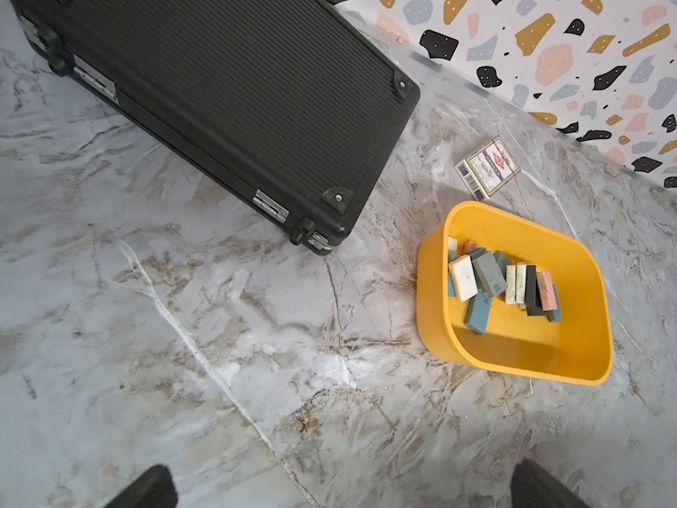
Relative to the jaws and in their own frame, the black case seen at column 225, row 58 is 9.9 centimeters left, 11.9 centimeters up and 27.4 centimeters forward.
